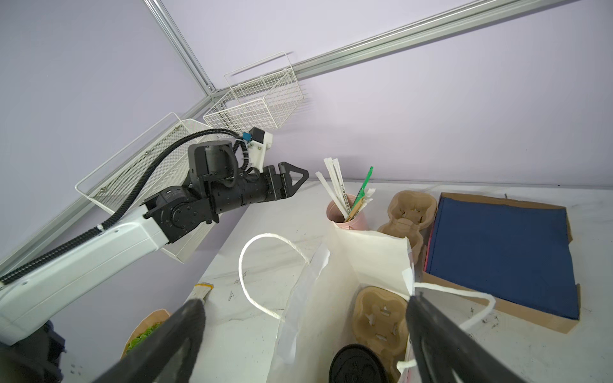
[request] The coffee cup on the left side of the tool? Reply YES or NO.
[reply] NO
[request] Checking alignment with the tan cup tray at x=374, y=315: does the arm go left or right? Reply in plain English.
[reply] right
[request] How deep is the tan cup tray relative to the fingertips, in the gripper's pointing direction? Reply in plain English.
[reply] I'd say 22.6 centimeters.
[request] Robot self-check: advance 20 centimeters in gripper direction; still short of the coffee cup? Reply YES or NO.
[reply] NO
